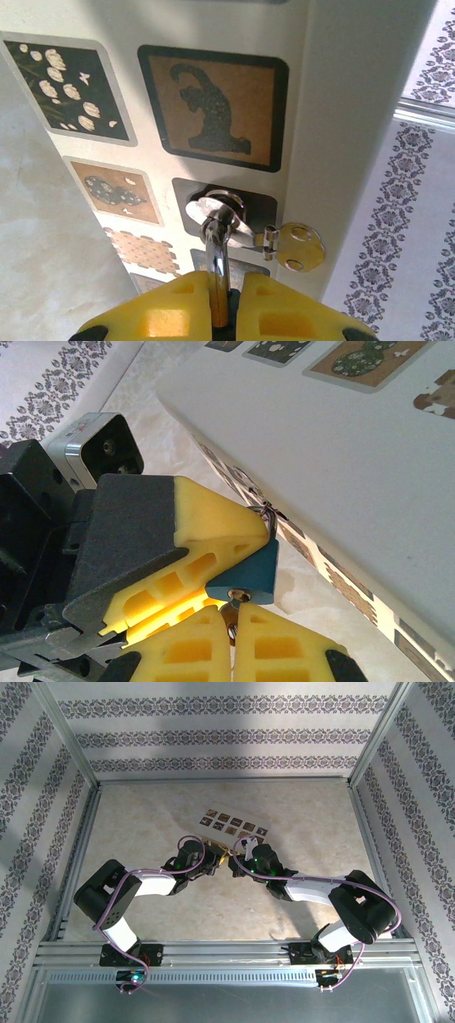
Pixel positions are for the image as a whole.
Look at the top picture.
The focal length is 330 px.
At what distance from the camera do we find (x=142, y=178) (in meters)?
0.091

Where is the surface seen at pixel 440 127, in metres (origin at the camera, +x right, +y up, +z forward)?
(0.446, 0.089, 0.698)

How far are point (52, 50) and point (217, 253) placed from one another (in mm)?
58

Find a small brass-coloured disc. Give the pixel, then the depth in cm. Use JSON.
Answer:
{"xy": [299, 246], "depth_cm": 8.6}

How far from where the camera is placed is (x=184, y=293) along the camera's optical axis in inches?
3.07

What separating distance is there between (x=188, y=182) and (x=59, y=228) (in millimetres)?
91

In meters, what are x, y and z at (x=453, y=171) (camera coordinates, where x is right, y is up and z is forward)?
(0.453, -0.003, 0.669)

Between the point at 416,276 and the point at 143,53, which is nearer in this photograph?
the point at 143,53

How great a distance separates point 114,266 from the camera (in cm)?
19.3

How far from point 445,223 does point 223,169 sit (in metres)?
0.710

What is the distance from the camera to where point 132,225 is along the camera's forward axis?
0.115 m

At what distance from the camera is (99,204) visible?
11.4cm

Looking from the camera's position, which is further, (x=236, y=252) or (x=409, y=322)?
(x=409, y=322)

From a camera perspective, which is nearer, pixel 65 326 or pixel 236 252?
pixel 236 252

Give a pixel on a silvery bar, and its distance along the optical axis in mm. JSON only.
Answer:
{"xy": [217, 256], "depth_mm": 81}

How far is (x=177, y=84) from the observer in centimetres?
6.3

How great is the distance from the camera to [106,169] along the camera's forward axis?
0.095 m

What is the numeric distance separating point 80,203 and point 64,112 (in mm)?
80

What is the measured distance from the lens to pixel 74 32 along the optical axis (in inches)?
2.46
